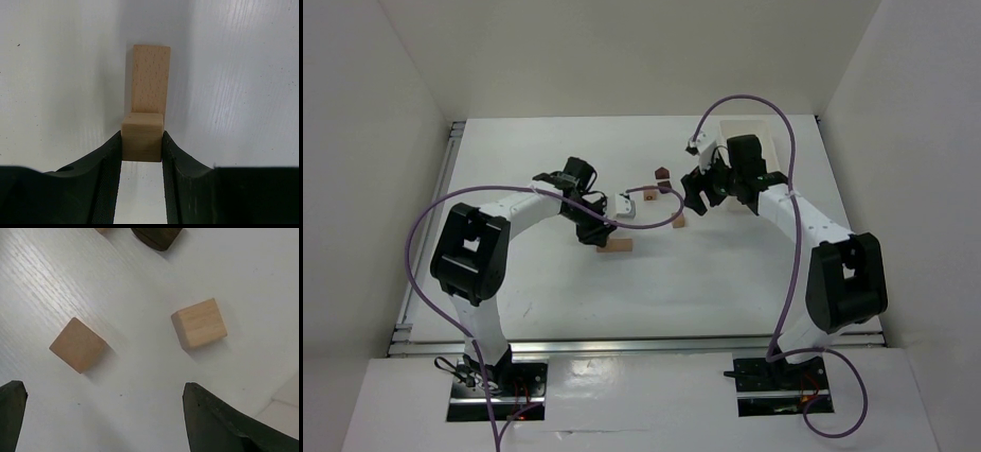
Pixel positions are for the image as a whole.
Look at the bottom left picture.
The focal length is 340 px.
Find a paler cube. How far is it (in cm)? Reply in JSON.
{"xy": [199, 323], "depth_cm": 24.5}
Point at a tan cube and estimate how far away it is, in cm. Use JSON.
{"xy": [78, 344], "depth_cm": 24.5}
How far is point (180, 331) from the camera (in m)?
0.258
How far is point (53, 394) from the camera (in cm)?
27.3
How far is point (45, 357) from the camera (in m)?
0.273
